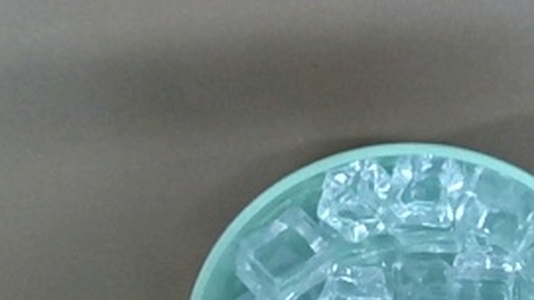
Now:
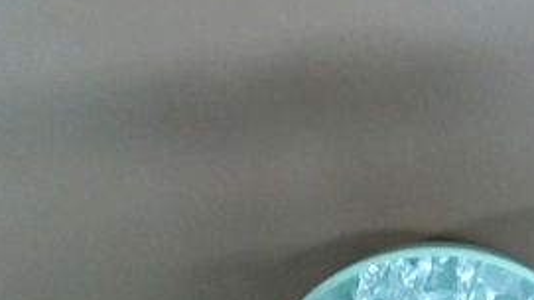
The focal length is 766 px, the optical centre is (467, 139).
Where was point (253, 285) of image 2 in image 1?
[204, 200]
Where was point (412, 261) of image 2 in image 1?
[387, 165]
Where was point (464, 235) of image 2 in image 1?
[453, 141]
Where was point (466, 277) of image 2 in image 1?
[452, 188]
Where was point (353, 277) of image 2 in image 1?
[314, 180]
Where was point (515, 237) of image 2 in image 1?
[516, 150]
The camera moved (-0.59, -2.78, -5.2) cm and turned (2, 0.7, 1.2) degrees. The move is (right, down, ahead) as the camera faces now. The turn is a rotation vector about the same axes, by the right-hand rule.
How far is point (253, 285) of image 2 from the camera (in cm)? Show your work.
Match in image 1: (204, 200)
Lens distortion: small
Corrected for the turn = (204, 200) rotated by (-2, -0.7, -1.2) degrees = (194, 233)
Parallax in x = 194 − 253 = -59 px
Pixels from centre = 194 − 467 = -273 px
Depth = (focal length × move right − pixels from centre × move ahead) ÷ parallax = (766 × (-0.59) − (-273) × (-5.2)) ÷ (-59) = (-451.94 − 1419.6) ÷ (-59) = -1871.54 ÷ (-59) = 31.7 cm
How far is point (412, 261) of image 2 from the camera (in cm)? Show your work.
Match in image 1: (387, 165)
Lens distortion: small
Corrected for the turn = (387, 165) rotated by (-2, -0.7, -1.2) degrees = (378, 194)
Parallax in y = 194 − 261 = -67 px
Pixels from centre = 194 − 139 = 55 px
Depth = (focal length × move down − pixels from centre × move ahead) ÷ parallax = (766 × (-2.78) − 55 × (-5.2)) ÷ (-67) = (-2129.48 − (-286)) ÷ (-67) = -1843.48 ÷ (-67) = 27.5 cm
